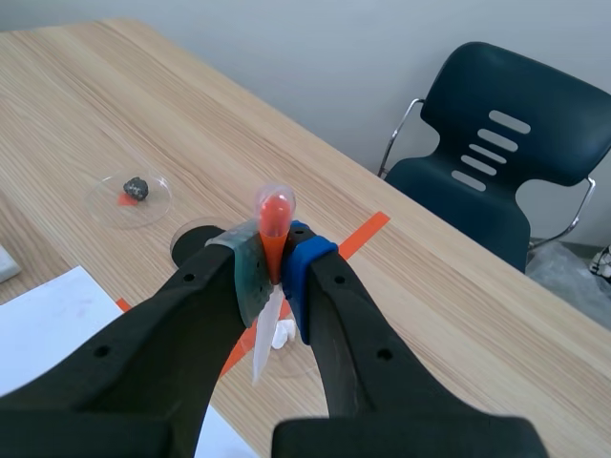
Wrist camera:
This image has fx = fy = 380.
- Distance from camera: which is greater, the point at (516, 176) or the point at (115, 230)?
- The point at (516, 176)
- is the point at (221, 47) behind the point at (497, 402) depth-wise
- Yes
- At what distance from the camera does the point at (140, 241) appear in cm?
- About 40.1 cm
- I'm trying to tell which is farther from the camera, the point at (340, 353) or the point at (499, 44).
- The point at (499, 44)
